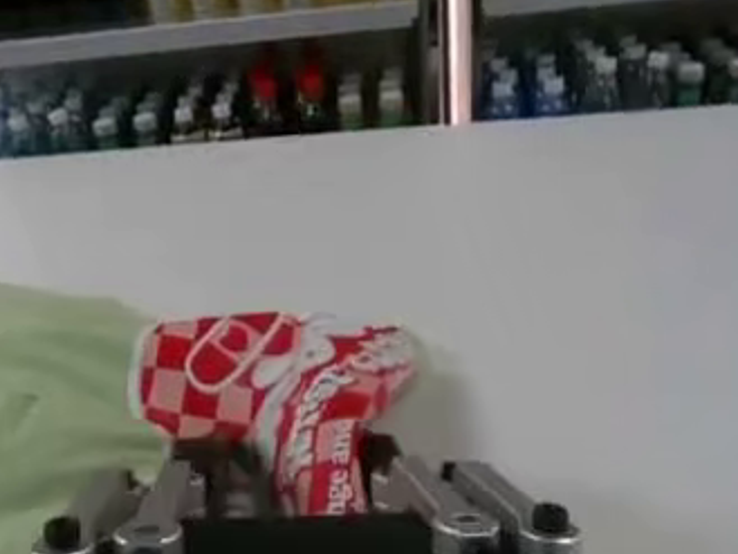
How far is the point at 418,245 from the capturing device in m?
0.34

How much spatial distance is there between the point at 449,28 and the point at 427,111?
0.630 feet

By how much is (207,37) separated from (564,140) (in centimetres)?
93.1

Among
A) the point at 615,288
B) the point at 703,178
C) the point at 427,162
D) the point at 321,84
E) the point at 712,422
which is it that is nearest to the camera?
the point at 712,422

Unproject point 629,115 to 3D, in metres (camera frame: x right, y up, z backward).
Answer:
(0.148, 0.091, -0.448)

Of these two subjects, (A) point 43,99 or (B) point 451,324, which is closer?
(B) point 451,324

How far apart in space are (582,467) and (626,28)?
1404 mm

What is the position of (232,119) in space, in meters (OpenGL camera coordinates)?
(-0.246, 0.277, -1.332)

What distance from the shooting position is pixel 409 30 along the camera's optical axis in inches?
55.12

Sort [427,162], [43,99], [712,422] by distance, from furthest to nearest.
[43,99] > [427,162] > [712,422]

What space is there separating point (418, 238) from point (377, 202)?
1.63 inches

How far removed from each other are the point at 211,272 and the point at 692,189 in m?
0.23

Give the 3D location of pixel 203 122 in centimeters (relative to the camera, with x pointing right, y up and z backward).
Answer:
(-30.4, 28.0, -135.9)

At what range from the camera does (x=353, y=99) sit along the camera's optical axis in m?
1.30

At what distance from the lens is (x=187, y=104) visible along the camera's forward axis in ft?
4.46

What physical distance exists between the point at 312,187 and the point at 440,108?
87.9cm

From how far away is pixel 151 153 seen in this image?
1.479 feet

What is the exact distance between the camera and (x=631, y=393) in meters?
0.24

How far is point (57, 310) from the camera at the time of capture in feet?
0.93

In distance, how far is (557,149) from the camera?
0.41m

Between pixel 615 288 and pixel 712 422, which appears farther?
pixel 615 288

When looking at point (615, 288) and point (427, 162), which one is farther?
point (427, 162)

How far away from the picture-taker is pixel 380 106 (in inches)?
52.11
